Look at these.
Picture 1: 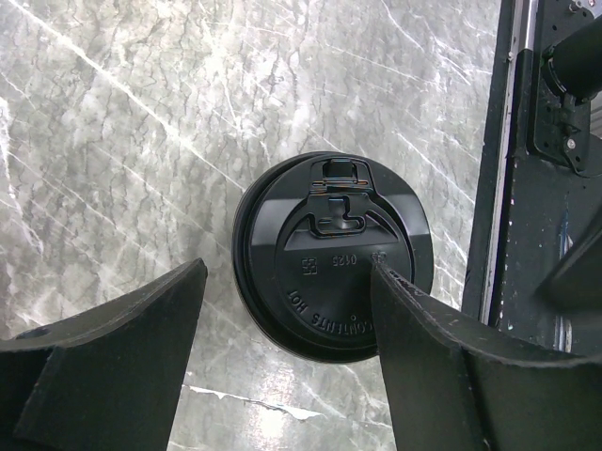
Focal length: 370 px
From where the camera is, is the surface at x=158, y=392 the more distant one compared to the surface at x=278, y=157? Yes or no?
No.
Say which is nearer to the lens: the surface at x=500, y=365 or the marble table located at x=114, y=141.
The surface at x=500, y=365.
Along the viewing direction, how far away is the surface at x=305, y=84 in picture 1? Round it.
12 inches.
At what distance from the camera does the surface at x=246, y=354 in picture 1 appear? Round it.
10 inches.
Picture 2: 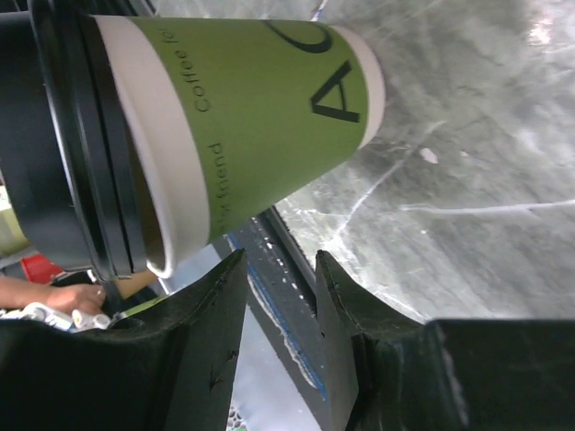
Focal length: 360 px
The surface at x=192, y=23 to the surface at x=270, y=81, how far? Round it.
1 inch.
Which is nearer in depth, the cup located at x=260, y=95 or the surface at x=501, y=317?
The cup located at x=260, y=95.
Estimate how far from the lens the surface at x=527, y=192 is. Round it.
5 inches.
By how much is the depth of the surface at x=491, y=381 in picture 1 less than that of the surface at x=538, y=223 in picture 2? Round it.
3 inches.
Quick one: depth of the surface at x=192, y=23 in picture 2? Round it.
4 inches.
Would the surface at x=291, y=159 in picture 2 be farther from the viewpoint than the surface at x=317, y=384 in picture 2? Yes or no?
No.
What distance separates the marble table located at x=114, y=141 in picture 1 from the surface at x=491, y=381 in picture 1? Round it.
10 inches.
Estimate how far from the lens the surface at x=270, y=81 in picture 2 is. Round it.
5 inches.
